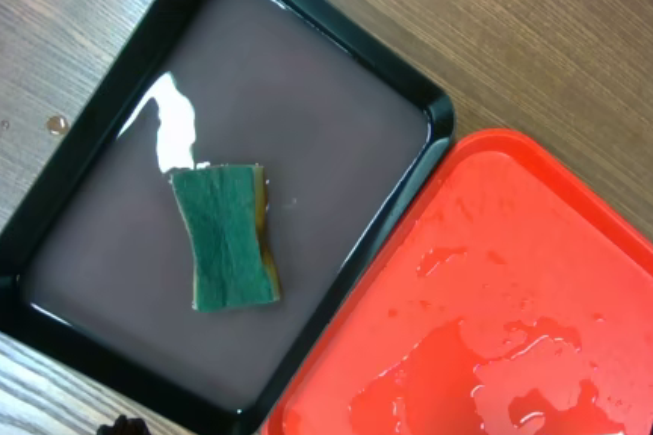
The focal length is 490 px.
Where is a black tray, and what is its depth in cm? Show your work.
Pixel: (59, 337)
Opposite edges: (82, 113), (348, 290)
Size in pixels = √((348 - 82)² + (290 - 113)²) = 320 px
True size ≈ 19.4 cm
Distance = focal length × true size / size in pixels = 490 × 19.4 / 320 = 29.7 cm
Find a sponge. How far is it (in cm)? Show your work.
Pixel: (221, 192)
Opposite edges: (216, 167), (236, 306)
Size in pixels = √((236 - 216)² + (306 - 167)²) = 140 px
True size ≈ 8.8 cm
Distance = focal length × true size / size in pixels = 490 × 8.8 / 140 = 30.8 cm
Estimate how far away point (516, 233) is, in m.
0.37
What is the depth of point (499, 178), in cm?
36.3
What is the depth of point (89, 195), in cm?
31.2
